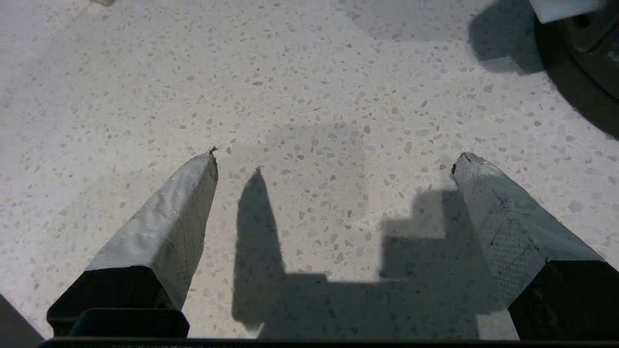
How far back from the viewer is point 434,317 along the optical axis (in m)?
0.123

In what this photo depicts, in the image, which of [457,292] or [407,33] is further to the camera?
[407,33]

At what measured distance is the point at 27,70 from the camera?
0.214 metres

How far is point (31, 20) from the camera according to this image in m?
0.233

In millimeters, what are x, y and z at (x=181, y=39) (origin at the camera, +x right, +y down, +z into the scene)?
(-84, -89, 198)

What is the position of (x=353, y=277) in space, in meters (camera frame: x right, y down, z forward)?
(0.018, 0.043, 0.134)

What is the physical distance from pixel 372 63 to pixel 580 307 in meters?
0.138

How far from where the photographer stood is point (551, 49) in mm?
142

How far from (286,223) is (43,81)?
202 millimetres

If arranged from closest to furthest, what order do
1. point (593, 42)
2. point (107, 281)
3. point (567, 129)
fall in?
point (107, 281), point (593, 42), point (567, 129)

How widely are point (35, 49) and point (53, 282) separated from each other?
0.568 feet

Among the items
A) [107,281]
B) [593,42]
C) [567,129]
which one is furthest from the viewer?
[567,129]

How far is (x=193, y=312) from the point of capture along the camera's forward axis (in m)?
0.141

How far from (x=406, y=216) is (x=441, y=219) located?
0.015 m

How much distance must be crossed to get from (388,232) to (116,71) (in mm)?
196

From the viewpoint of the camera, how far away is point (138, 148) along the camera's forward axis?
0.176 metres

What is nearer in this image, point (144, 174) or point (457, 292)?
point (457, 292)

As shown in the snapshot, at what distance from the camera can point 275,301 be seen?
0.136 m

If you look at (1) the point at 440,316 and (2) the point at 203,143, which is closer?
(1) the point at 440,316

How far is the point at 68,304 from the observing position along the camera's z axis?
66 millimetres

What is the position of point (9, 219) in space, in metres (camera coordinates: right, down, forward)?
(-0.174, 0.024, 0.175)

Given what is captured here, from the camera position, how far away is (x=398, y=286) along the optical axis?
0.129 metres

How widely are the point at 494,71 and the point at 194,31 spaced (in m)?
0.178
